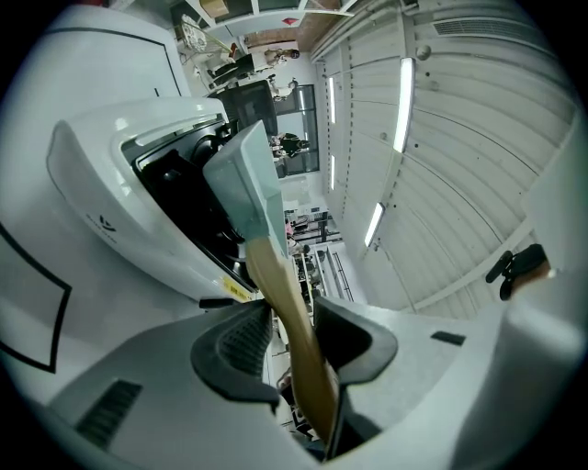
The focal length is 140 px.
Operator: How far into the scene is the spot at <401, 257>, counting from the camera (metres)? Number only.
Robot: 2.30
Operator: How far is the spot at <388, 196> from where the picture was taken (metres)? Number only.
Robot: 2.33
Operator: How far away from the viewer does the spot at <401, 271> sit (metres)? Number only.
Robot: 2.32
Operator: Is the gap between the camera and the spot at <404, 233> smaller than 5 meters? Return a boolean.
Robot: True
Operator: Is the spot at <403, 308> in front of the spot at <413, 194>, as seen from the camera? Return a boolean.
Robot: False
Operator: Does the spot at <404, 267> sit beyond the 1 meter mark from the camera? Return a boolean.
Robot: True
